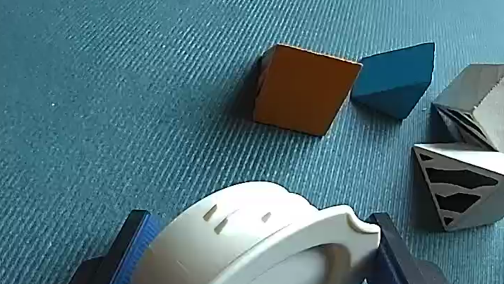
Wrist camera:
- To slide the blue block at [391, 84] until it touches the small wooden block at [305, 87], which way, right or left, must the blue block at [391, 84] be pushed as seen in the image?
A. left
B. right
- A.
- After img = np.fliplr(img), which side of the small wooden block at [305, 87] is the blue block at [391, 84] on, left or right?
A. left
B. right
- A.
